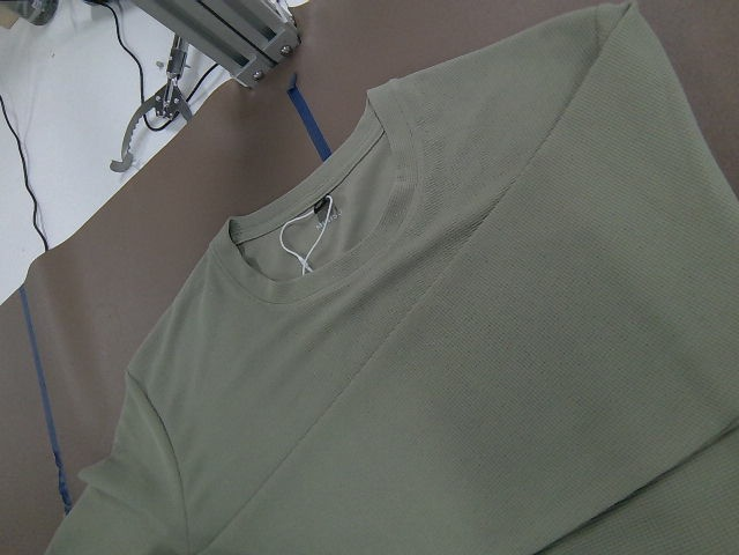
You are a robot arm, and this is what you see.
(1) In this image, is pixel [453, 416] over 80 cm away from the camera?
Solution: Nope
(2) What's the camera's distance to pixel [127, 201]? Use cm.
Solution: It's 54.2 cm away.
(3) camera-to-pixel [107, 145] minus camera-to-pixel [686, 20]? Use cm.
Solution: The gap is 42.9 cm.
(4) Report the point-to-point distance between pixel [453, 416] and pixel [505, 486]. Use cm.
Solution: roughly 5.1 cm
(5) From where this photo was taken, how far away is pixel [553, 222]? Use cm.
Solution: 33.4 cm, roughly.
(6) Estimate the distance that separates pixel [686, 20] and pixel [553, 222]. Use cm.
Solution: I'd say 14.4 cm.
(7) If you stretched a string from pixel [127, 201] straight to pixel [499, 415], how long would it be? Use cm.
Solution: 42.1 cm or so.
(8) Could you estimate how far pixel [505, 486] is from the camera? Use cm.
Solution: 32.0 cm or so.
